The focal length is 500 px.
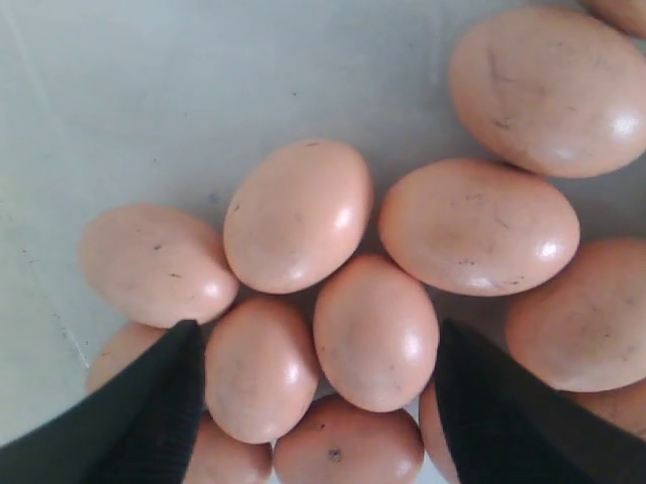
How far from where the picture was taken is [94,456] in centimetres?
6.8

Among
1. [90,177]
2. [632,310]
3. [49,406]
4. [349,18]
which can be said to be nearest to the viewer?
[632,310]

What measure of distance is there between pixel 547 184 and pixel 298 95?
0.089 metres

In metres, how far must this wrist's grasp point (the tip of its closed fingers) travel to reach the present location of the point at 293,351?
0.049

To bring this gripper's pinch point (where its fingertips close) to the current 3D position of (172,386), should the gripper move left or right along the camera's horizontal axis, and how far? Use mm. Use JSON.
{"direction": "left", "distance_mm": 29}

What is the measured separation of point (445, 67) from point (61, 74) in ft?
0.469

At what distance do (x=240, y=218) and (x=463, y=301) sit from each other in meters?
0.093

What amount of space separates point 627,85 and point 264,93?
0.112 meters

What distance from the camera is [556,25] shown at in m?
0.124

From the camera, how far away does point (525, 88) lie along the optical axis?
0.127m

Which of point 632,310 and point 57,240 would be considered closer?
point 632,310

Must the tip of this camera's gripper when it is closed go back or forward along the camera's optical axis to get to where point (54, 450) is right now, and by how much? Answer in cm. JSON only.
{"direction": "back", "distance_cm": 5.1}

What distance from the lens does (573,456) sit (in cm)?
6.5

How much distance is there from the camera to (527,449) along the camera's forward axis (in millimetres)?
71

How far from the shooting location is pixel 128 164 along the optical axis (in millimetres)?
198

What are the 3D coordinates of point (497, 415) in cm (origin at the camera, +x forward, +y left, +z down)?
(8.3, -2.9, 3.2)

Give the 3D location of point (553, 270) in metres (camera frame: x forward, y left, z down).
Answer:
(0.141, -0.065, 0.014)

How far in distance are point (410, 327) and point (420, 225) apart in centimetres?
3.3

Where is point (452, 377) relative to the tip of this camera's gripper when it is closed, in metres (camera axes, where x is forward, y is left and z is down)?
(-0.016, -0.028, 0.001)

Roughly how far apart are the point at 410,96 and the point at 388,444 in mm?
123

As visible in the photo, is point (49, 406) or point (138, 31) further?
point (49, 406)

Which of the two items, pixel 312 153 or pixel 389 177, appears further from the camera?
pixel 389 177

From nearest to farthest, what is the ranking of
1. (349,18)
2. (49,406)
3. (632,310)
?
(632,310), (349,18), (49,406)

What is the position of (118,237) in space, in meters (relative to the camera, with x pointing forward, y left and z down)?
(0.165, 0.067, 0.005)

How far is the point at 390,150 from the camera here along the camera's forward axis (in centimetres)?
18.0

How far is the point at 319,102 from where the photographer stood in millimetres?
179

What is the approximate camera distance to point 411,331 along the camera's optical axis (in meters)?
0.155
